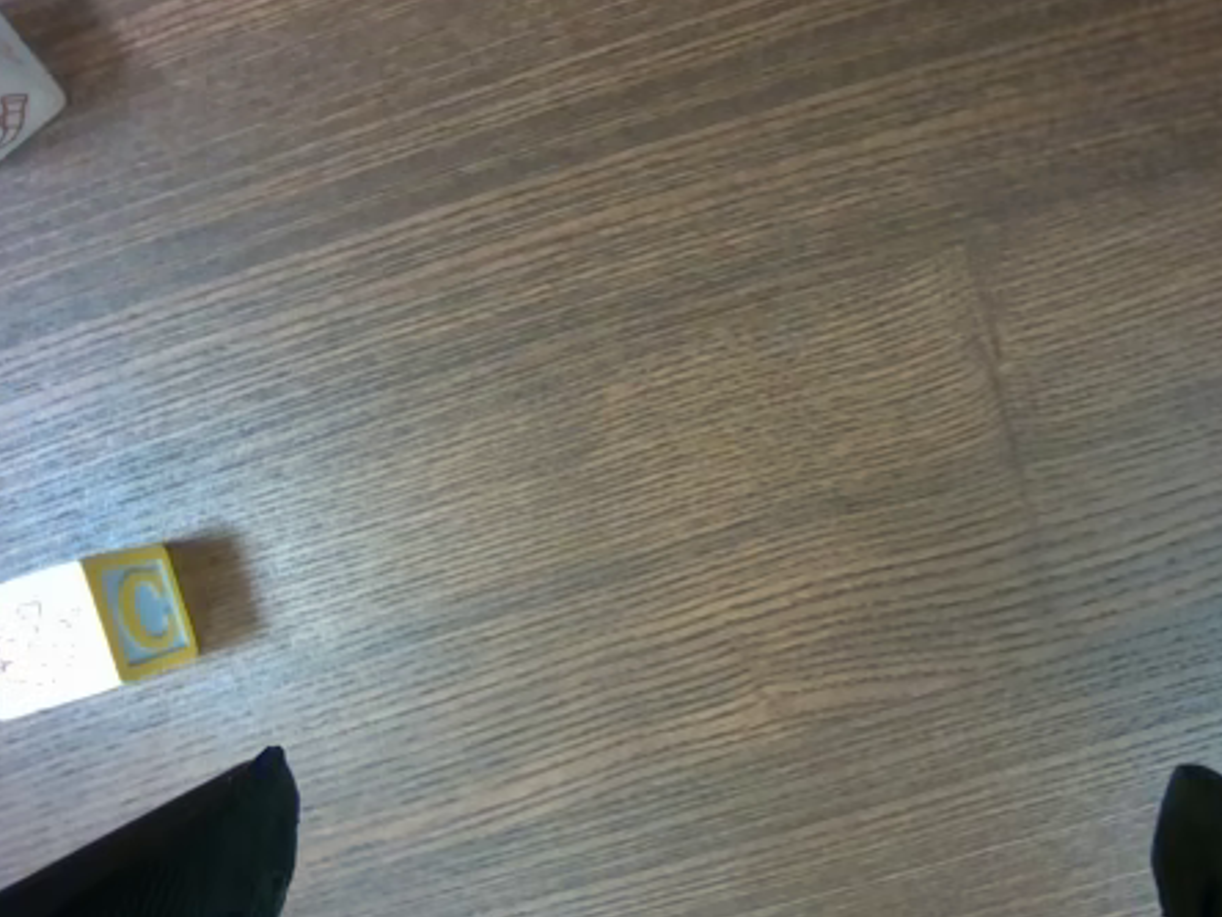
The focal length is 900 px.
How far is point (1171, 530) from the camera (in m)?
0.22
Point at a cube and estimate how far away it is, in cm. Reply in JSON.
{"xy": [78, 629], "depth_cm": 19.4}
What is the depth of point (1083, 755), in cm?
22.3
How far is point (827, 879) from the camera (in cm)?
22.5
